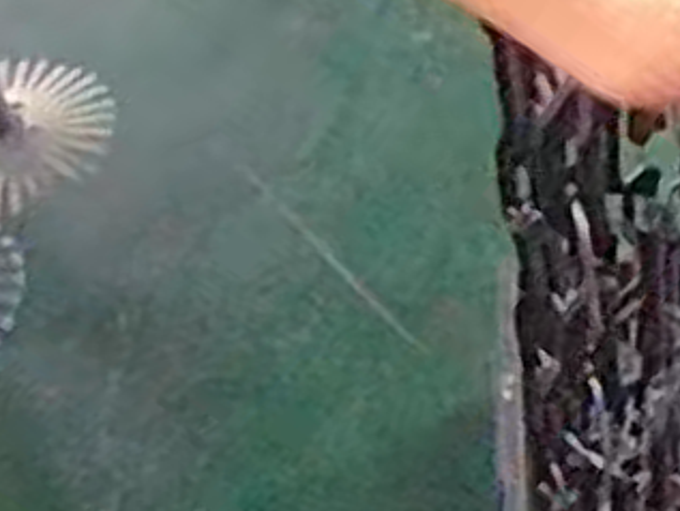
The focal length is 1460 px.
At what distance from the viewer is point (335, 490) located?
1.76 meters

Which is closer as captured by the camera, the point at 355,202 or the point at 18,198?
the point at 18,198

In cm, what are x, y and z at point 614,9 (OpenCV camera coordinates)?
(2.0, -1.8, 10.4)

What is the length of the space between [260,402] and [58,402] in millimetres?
248

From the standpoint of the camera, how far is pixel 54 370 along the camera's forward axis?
1.86m

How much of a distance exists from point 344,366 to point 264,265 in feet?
0.71

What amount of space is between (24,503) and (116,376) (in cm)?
18.8

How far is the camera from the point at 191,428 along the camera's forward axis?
5.949ft

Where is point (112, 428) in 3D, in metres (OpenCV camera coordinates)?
(-0.275, 0.212, 1.827)

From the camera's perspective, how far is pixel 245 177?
2.08 metres

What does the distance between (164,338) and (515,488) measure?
119.1 cm

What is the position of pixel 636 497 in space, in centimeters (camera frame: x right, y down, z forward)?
(15.0, 12.3, 72.6)

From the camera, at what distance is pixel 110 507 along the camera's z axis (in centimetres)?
179.1

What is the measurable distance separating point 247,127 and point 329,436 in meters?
0.55

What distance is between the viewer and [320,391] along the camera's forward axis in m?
1.80

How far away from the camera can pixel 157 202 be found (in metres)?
2.09

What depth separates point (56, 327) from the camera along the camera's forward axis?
189.8 cm

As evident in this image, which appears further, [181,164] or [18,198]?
[181,164]

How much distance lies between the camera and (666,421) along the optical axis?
2.354 feet

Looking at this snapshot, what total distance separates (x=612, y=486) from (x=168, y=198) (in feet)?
4.67
